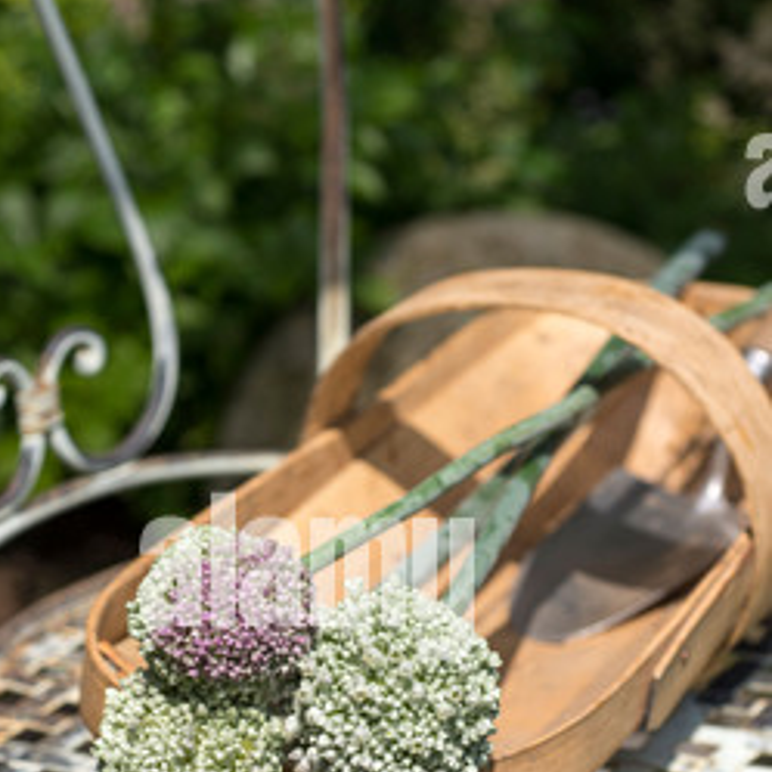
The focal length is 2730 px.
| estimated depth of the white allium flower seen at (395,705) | 986 millimeters |
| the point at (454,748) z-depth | 1002 millimeters |
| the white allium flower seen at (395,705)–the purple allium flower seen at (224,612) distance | 70 millimeters |
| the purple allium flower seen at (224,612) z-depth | 987 millimeters |
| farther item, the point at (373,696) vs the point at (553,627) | the point at (553,627) |
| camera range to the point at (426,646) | 992 millimeters |
